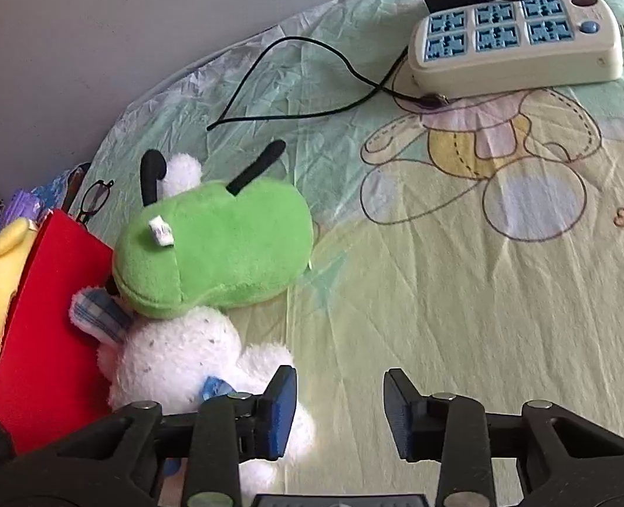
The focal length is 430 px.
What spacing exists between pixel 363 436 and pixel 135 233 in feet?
0.516

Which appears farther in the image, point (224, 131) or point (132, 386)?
point (224, 131)

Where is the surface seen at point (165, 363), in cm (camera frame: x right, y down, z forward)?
(-7.4, 5.4, 20.6)

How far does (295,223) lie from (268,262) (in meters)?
0.031

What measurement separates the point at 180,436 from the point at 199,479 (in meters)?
0.030

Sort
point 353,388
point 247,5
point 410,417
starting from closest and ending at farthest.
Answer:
point 410,417
point 353,388
point 247,5

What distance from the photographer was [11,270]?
0.241 metres

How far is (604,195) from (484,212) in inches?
3.01

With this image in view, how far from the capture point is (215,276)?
0.224 meters

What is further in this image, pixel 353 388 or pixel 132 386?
pixel 353 388

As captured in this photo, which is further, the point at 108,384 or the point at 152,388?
the point at 108,384

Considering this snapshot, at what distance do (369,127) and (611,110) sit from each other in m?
0.191

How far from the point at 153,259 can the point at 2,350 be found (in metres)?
0.133

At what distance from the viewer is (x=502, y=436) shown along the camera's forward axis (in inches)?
3.37

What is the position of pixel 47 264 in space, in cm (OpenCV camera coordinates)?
(-18.2, 0.6, 26.1)

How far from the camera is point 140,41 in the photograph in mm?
598

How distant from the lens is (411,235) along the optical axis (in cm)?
27.3

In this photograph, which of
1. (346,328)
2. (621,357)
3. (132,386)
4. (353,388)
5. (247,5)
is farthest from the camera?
(247,5)

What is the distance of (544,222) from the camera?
8.96 inches

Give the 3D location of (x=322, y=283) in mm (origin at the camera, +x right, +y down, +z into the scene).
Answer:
(7, 20, 288)

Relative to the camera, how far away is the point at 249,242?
0.771ft

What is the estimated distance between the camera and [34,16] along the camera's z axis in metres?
0.547

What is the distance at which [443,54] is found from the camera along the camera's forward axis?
299mm
